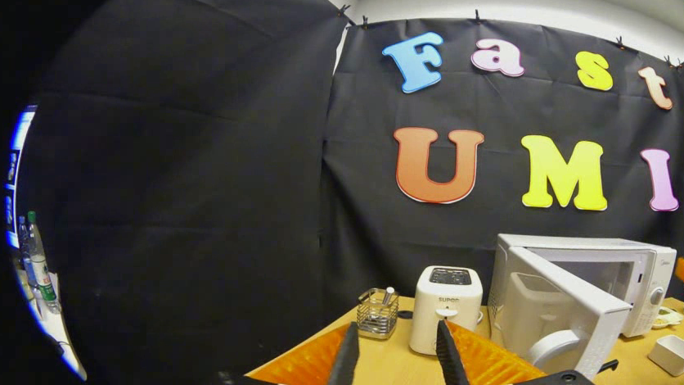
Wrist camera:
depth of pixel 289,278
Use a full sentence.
Pixel 289,278 lies at roughly 799 millimeters from the camera.
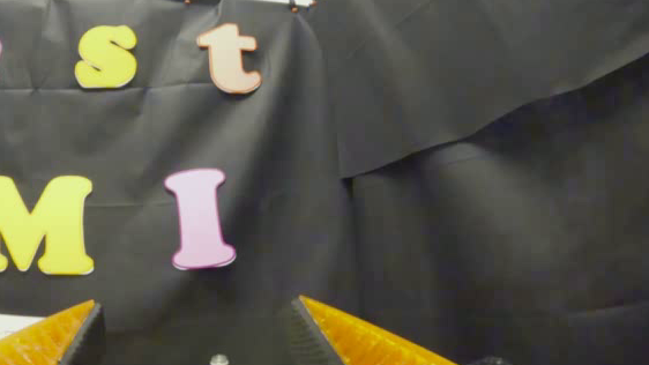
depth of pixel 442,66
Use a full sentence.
Pixel 442,66 lies at roughly 778 millimeters from the camera.
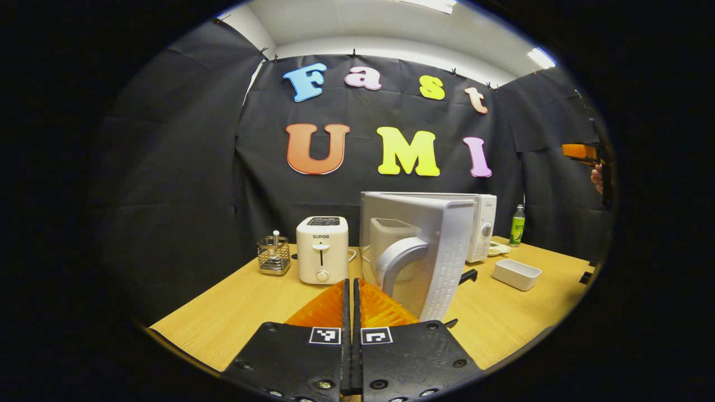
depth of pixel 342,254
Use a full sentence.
Pixel 342,254 lies at roughly 385 millimeters from the camera.
